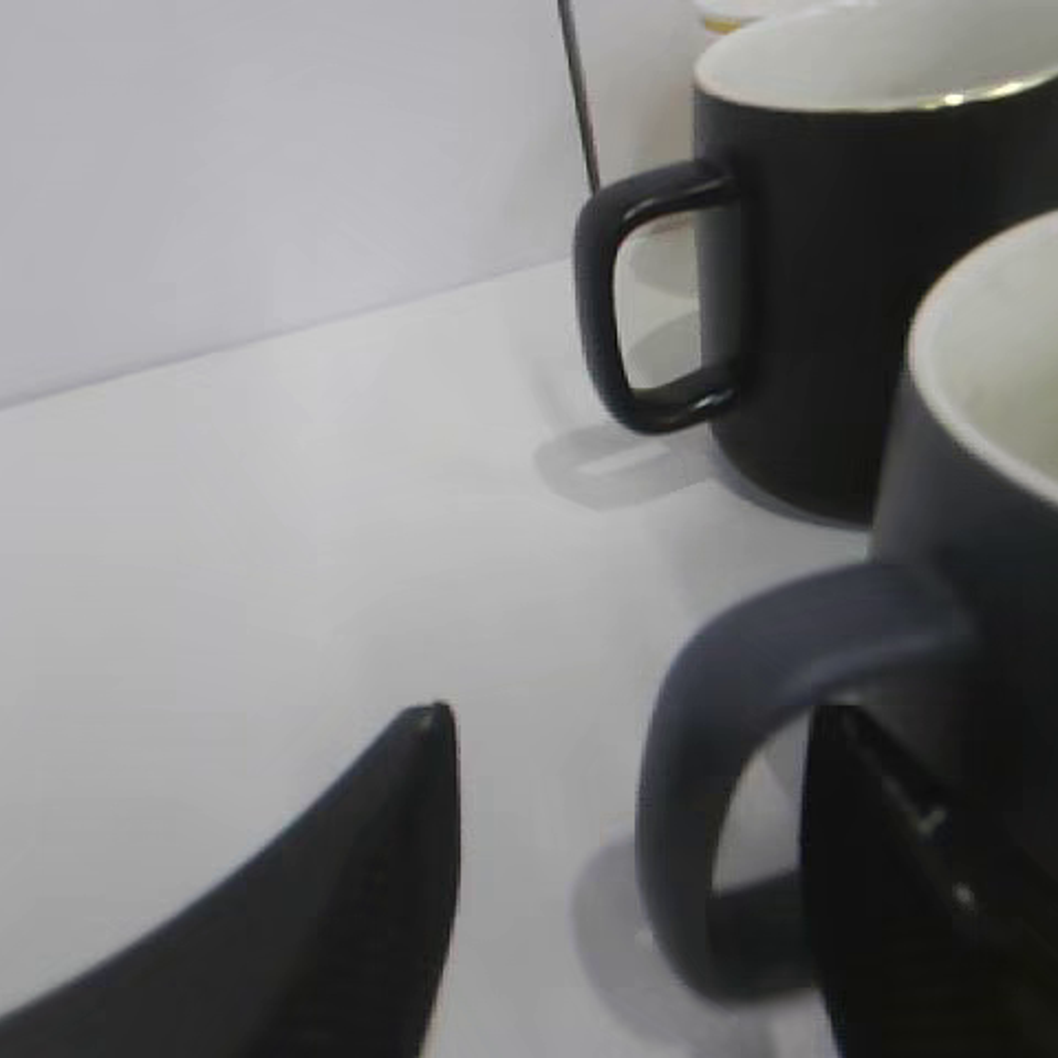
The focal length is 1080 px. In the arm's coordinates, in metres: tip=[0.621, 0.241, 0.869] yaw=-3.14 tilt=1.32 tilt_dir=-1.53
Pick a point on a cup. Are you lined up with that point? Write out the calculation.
Cup: pixel (876, 133)
Where the gripper would land if it went straight down: (629, 822)
Gap right in the image ≈ 0.048 m
Gap up in the image ≈ 0.105 m
Image right, in the arm's axes = (cos(yaw), sin(yaw)) = (cos(-3.14), sin(-3.14)) = (-1.000, -0.002)
Image up, in the arm's axes = (-sin(yaw), cos(yaw)) = (0.002, -1.000)
Move = gap right × image right + gap up × image up = 0.048 × (-1.000, -0.002) + 0.105 × (0.002, -1.000) = (-0.048, -0.105) m
Target = tip + move = (0.621, 0.241) + (-0.048, -0.105) = (0.573, 0.136) m
Length of the move = √((-0.048)² + (-0.105)²) = 0.115 m
Lined up (within 0.02 m)? 0.115 ≥ 0.02, so no
